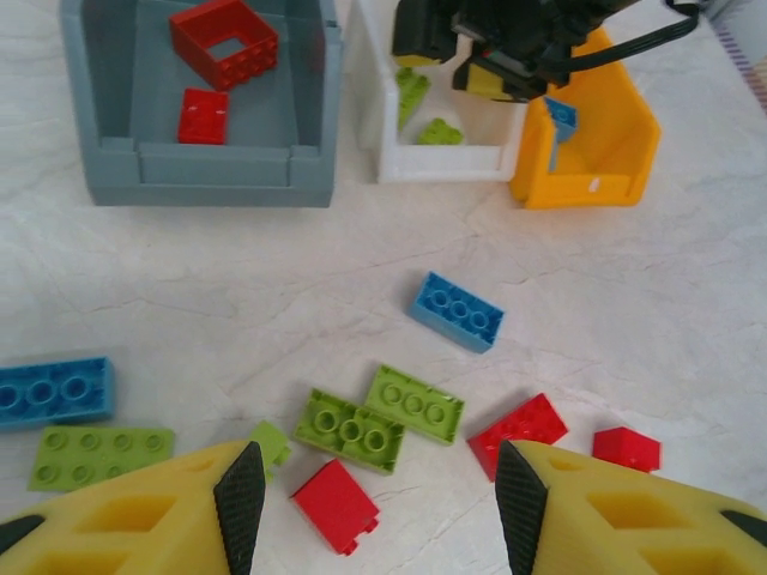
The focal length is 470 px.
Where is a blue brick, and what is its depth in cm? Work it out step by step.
Location: (67, 392)
Endpoints: (52, 363), (59, 423)
Size in the image = √((59 - 52)² + (423 - 363)²) = 60 px
Actual size ≈ 3.3 cm
Distance from the camera = focal length × actual size / size in the image = 470 × 3.3 / 60 = 25.9 cm
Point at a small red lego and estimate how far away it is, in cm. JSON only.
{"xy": [621, 446], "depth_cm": 31.7}
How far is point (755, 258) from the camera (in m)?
0.48
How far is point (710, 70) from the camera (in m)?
0.62
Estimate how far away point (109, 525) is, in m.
0.07
